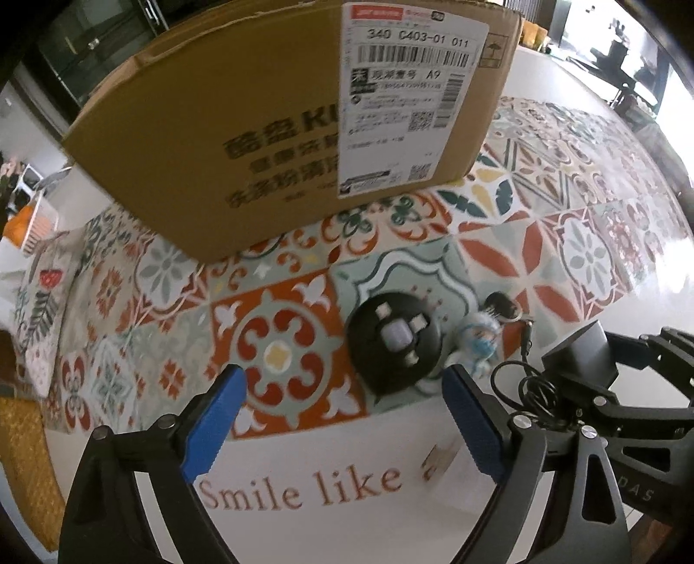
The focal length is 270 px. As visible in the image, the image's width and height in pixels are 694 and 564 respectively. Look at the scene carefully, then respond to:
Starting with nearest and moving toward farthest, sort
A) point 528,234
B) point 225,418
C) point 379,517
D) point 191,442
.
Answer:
point 191,442 → point 225,418 → point 379,517 → point 528,234

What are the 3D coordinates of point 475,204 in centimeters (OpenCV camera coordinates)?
(10.6, -7.3, 18.7)

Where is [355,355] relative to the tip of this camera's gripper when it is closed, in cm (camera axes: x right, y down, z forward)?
(0.7, -0.2, 1.1)

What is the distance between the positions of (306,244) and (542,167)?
25.3 centimetres

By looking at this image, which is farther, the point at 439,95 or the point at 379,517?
the point at 379,517

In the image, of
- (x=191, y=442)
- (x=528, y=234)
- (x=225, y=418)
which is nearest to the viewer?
(x=191, y=442)

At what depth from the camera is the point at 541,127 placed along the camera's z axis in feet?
0.71

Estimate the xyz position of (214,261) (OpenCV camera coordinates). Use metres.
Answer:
(-0.100, -0.026, 0.186)

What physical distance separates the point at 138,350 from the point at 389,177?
244 millimetres

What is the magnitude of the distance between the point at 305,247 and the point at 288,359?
0.08 meters

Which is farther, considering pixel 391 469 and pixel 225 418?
pixel 391 469

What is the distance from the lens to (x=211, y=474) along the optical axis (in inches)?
5.63

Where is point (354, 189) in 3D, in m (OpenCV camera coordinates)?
(0.007, -0.070, 0.169)

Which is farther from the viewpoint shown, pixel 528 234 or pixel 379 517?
pixel 528 234

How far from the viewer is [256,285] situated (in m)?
0.18

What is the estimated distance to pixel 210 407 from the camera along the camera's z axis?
79 millimetres

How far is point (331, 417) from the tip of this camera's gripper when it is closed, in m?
0.05

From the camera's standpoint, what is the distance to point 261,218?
162 mm

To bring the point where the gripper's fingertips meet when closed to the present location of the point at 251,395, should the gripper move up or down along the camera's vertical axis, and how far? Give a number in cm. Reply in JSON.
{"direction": "down", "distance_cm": 3.1}

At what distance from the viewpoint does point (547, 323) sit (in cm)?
15.4

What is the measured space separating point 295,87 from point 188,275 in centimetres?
16.7

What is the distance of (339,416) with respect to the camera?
0.498 feet

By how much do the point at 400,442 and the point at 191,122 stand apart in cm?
19.9

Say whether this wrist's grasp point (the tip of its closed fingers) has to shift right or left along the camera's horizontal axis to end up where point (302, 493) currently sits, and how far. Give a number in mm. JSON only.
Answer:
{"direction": "left", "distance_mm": 26}

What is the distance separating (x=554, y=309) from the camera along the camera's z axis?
156 millimetres

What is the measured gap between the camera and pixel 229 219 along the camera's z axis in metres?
0.15

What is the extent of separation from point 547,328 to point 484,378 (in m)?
0.07
